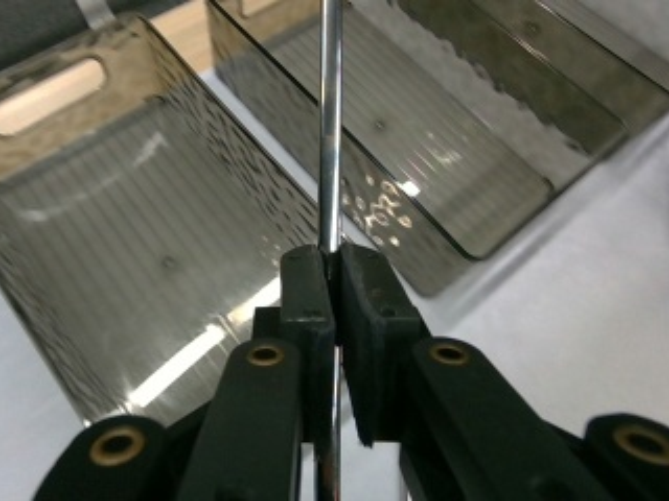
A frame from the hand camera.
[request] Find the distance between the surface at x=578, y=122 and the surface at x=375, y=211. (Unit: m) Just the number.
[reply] 0.156
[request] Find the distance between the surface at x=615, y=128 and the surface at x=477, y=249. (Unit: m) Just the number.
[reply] 0.114
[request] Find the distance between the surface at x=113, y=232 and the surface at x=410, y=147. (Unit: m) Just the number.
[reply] 0.232
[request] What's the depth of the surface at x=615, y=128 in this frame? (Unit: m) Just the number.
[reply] 0.307
